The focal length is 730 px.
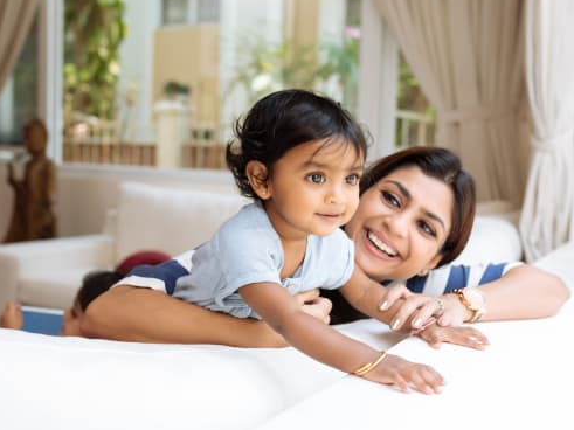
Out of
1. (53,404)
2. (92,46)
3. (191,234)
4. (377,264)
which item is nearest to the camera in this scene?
(53,404)

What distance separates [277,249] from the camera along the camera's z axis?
1073mm

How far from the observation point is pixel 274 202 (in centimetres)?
106

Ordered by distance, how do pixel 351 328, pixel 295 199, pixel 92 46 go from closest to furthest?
pixel 295 199
pixel 351 328
pixel 92 46

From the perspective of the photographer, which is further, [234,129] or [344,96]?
[344,96]

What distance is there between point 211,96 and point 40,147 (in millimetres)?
1089

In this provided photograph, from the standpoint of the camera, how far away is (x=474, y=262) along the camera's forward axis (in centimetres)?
196

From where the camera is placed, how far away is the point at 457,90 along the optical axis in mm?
3261

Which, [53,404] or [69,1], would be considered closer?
[53,404]

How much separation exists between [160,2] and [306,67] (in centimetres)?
125

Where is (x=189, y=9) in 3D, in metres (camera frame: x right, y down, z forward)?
(-0.60, -1.28, 4.52)

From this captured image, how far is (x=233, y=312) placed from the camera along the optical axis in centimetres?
117

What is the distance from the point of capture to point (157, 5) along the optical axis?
4660mm

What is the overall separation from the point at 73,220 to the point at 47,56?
121 centimetres

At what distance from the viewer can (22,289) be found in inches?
133

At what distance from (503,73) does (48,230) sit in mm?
2801

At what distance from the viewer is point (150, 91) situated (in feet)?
15.5

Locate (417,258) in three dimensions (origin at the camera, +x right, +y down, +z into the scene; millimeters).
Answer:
(256, 86, 1424)

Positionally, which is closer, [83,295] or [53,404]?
[53,404]

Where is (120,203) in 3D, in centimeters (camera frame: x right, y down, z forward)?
(-86, -6, 375)

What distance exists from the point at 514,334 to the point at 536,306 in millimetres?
152

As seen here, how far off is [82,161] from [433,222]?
4011mm

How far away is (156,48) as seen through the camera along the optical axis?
15.4 ft
